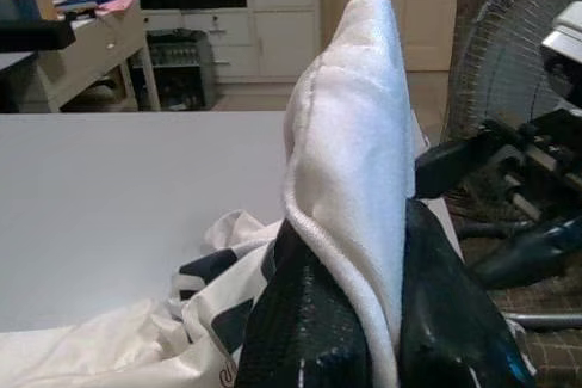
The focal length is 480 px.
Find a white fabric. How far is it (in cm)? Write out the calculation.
Position in the image: (347, 185)
Opposite edges: (293, 227), (403, 227)
Span in pixels = 403 - 293 = 110 px
True span ≈ 1.6 cm
Depth = focal length · true span / span in pixels = 480 · 1.6 / 110 = 7.0 cm
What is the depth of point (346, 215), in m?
0.07
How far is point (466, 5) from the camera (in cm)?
86.3
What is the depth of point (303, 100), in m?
0.08
